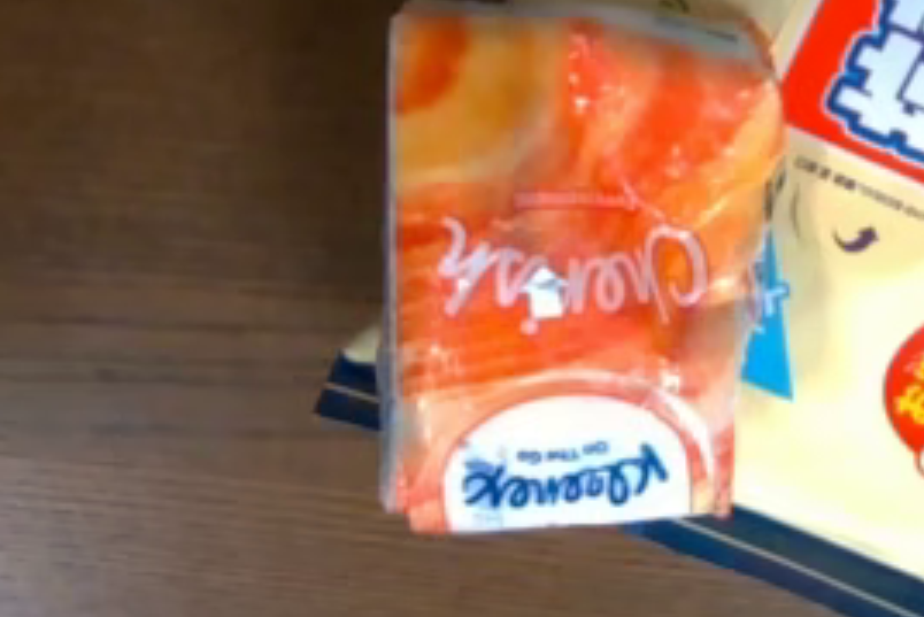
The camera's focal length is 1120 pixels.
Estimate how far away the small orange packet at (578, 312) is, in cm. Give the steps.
Real size ≈ 7.2 cm
Edges: (570, 520), (590, 10)
Size in the image = √((590 − 570)² + (520 − 10)²) = 510 px
Distance = focal length × real size / size in the image = 1120 × 7.2 / 510 = 15.8 cm
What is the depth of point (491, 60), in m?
0.14
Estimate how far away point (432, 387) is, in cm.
15.6
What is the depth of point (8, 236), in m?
0.21
